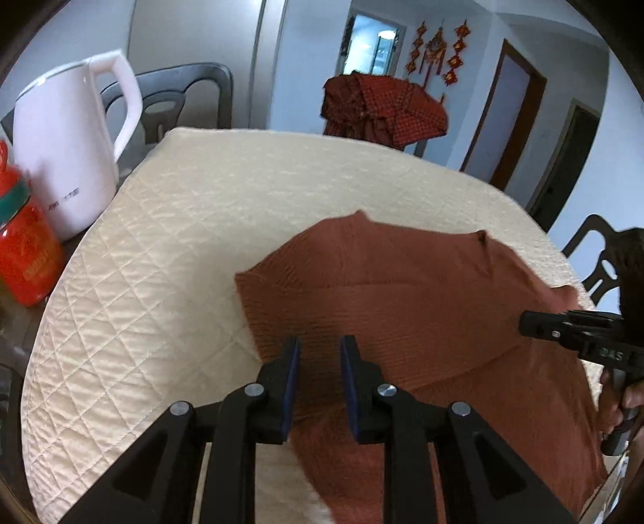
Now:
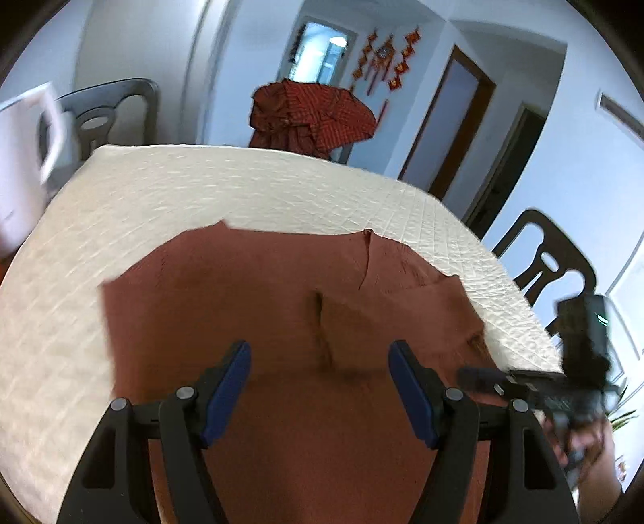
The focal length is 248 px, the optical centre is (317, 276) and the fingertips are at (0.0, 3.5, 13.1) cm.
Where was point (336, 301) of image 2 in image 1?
[474, 302]
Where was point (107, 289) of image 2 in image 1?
[242, 277]
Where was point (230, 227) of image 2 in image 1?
[369, 220]
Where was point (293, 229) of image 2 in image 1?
[420, 226]
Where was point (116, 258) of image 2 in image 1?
[238, 244]
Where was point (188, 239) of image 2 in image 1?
[331, 227]
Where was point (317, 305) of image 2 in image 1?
[460, 306]
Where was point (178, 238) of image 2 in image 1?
[319, 225]
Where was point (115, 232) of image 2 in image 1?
[224, 217]
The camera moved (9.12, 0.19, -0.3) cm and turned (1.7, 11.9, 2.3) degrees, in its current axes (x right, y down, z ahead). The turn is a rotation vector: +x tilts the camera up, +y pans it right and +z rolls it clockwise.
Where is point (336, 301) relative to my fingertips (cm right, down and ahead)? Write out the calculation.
Same point in image 1: (474, 302)
Lens distortion: too large to triangulate
Depth by eye ≈ 22.4 cm
Right of the camera = (x - centre x) * depth / focal length = (336 - 317) * 22.4 / 248 = 1.7 cm
Down from the camera = (y - centre y) * depth / focal length = (301 - 276) * 22.4 / 248 = 2.3 cm
From the fingertips = (right, down, depth) - fingertips = (1.7, 2.3, 22.4) - (0.0, 3.5, 13.1) = (1.7, -1.2, 9.3) cm
Is that point where the fingertips would close? no
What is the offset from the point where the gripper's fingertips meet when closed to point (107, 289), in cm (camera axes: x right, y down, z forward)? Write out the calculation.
Same point in image 1: (242, 277)
Lens distortion: too large to triangulate
Depth by eye ≈ 14.8 cm
Right of the camera ≈ -17.2 cm
Down from the camera ≈ 1.0 cm
From the fingertips = (right, down, depth) - fingertips = (-17.2, 1.0, 14.8) - (0.0, 3.5, 13.1) = (-17.2, -2.5, 1.7) cm
Is that point where the fingertips would close? no
